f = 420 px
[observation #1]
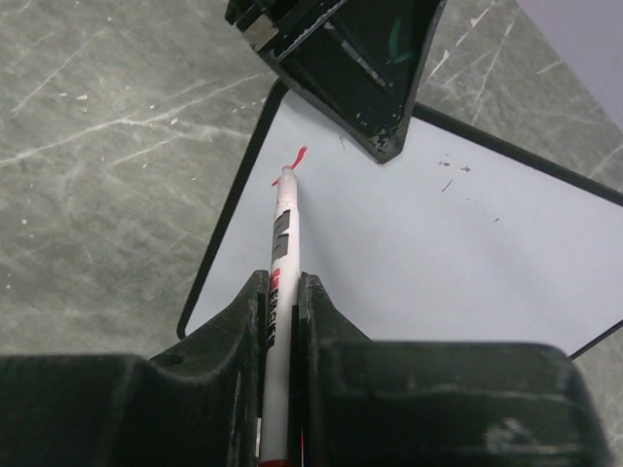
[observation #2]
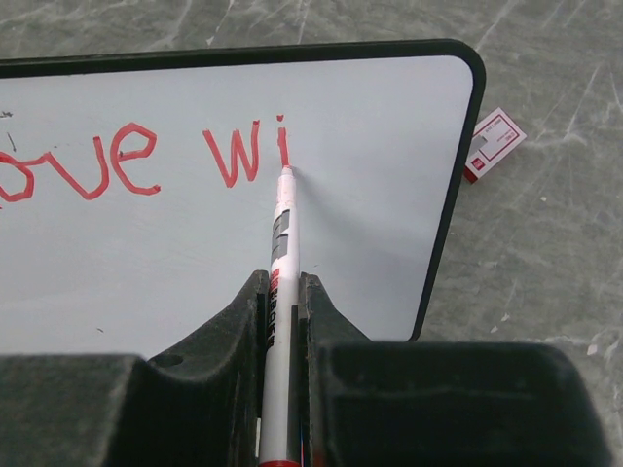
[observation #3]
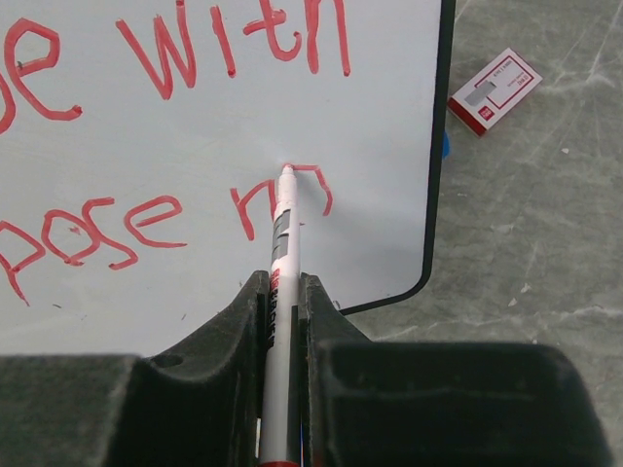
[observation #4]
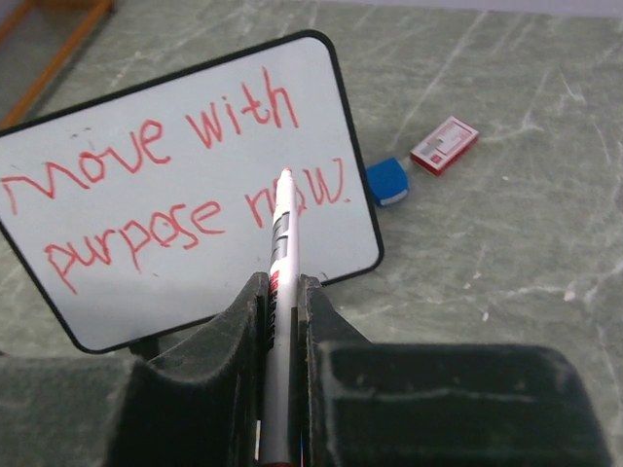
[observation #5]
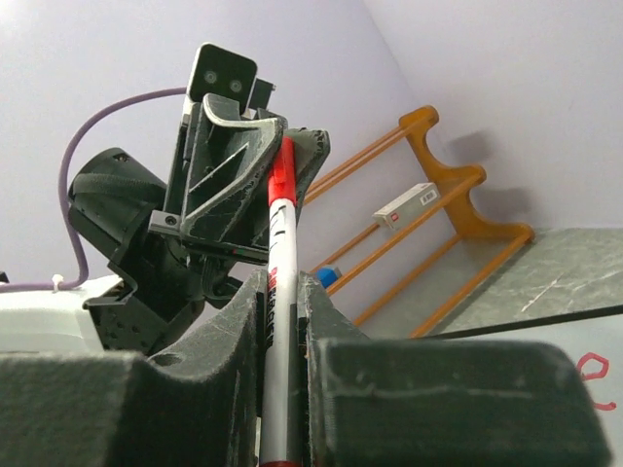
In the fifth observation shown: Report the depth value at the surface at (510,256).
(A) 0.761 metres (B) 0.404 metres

A

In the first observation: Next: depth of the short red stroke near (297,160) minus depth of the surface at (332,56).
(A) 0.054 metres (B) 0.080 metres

A

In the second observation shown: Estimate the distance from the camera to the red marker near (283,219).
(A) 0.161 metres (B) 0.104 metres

A

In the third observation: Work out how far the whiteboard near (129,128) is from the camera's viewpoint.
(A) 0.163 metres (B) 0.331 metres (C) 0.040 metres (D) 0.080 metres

A

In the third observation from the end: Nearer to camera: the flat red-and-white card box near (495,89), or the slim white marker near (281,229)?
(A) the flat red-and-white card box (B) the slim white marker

B

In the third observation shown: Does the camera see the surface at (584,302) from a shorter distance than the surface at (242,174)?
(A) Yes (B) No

B

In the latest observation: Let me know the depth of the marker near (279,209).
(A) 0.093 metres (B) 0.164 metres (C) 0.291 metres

B

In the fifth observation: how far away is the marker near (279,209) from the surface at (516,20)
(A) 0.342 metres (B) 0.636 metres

B

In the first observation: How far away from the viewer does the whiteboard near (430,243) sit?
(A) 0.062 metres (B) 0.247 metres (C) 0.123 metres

B

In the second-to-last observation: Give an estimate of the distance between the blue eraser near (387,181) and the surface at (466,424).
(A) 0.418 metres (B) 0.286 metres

A

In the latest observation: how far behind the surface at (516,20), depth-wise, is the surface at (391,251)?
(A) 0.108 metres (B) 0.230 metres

B

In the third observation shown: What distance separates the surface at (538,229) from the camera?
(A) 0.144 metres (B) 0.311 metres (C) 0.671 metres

B

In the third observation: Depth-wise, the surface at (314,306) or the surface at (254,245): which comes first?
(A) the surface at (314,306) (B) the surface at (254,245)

A

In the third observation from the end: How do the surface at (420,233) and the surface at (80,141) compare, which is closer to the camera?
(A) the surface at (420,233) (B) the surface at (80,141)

B

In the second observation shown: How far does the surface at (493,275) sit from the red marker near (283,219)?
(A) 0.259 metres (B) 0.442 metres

A

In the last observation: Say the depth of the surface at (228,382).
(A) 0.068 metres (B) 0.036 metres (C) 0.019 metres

A

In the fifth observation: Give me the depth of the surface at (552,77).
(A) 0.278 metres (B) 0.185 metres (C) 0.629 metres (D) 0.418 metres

C

